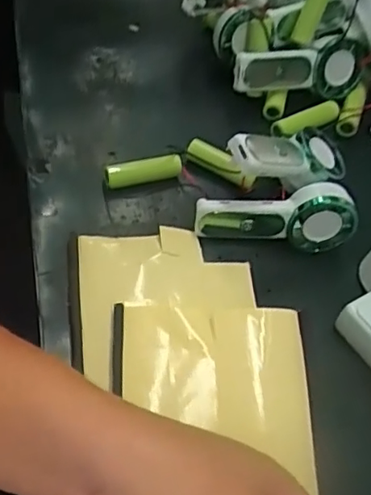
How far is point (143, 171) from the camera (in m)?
0.374
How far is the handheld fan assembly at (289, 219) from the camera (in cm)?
35.6
